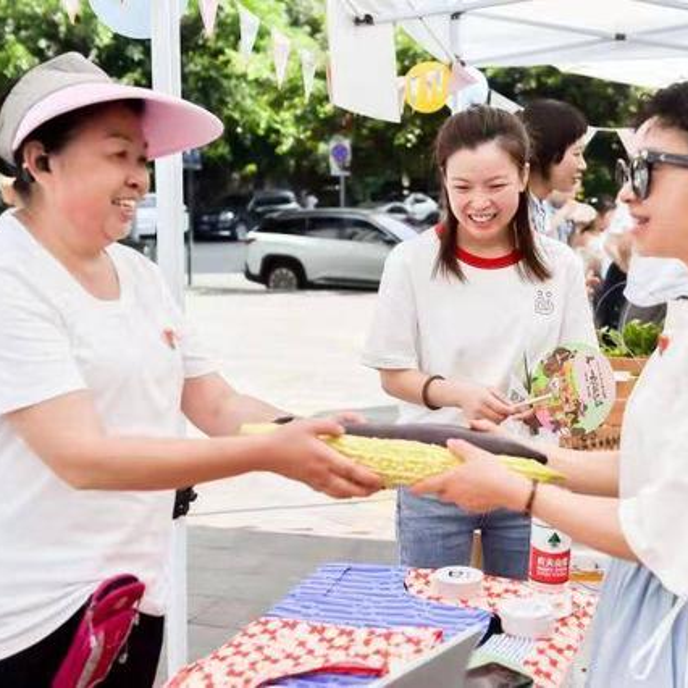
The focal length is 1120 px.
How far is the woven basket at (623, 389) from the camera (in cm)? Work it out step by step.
Opposite edges: (618, 356), (586, 449)
Real size ~ 26.8 cm
Size in the image = sqrt((618 - 586)**2 + (449 - 356)**2) = 98 px
Depth = focal length * real size / size in the image = 1120 * 26.8 / 98 = 306.3 cm
